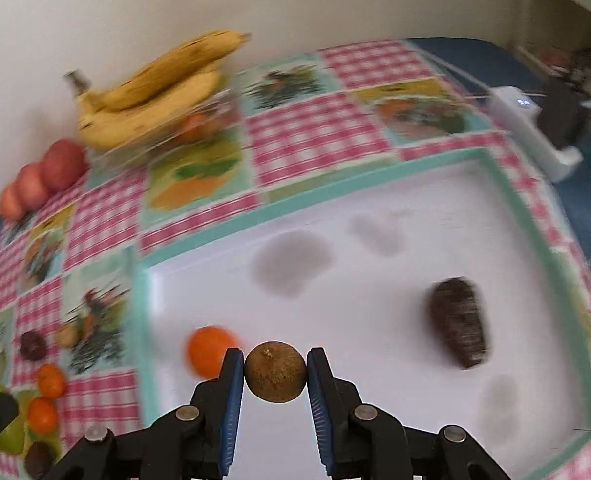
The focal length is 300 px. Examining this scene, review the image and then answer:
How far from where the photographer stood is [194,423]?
6.3 centimetres

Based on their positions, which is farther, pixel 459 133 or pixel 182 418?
pixel 459 133

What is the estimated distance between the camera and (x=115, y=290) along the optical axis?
0.802ft

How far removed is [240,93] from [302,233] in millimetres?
245

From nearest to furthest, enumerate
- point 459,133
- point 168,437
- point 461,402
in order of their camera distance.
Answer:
point 168,437 < point 461,402 < point 459,133

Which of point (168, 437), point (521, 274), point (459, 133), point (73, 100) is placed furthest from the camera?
point (73, 100)

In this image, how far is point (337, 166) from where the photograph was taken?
0.249 metres

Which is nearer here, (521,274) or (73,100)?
(521,274)

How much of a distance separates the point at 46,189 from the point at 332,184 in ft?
1.485

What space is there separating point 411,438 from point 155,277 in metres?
0.222

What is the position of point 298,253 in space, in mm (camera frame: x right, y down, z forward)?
(2, 10, 220)

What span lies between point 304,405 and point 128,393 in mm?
147

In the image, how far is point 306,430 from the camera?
0.159 metres

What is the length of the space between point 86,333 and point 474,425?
334mm

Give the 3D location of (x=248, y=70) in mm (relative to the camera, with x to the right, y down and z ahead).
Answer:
(-63, -252, 386)

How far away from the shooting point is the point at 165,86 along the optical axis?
287 mm

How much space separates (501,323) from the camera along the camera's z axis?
0.164 m

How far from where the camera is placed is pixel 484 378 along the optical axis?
15.1 centimetres

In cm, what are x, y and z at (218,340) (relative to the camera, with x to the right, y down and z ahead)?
(-4.7, 6.1, 17.2)

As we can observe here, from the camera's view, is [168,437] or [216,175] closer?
[168,437]

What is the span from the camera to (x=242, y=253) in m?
0.229

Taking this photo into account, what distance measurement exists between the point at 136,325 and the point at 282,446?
13.3 centimetres

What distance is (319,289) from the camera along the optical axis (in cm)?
20.3
